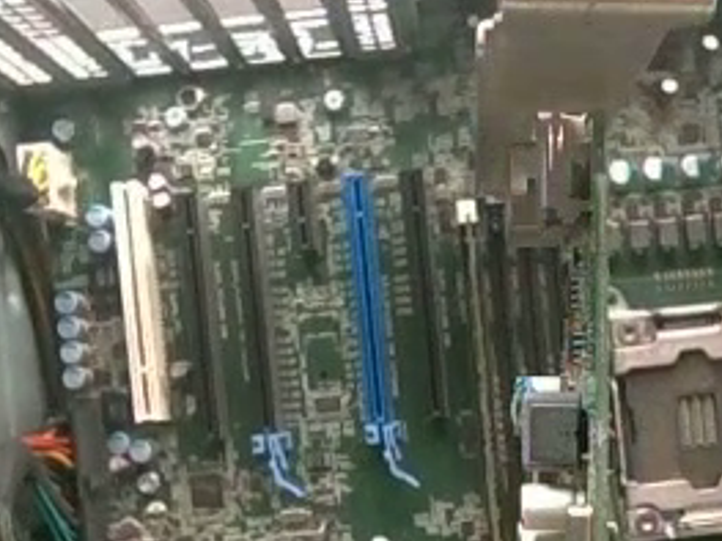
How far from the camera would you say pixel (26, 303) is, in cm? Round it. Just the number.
41

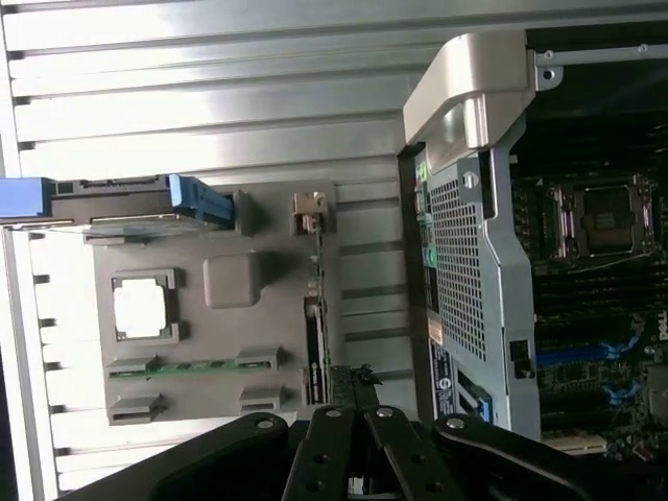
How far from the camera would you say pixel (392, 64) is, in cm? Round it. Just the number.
37

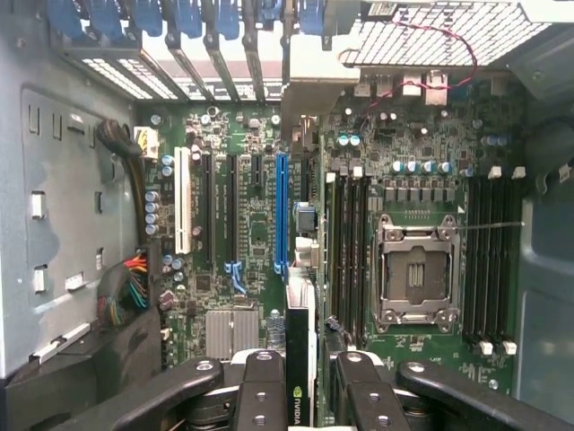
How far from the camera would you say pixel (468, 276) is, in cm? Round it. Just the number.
30

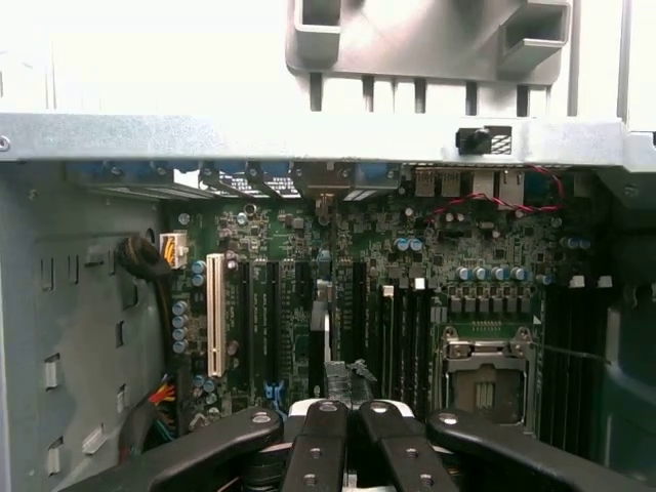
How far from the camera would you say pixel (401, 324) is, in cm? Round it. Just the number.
29

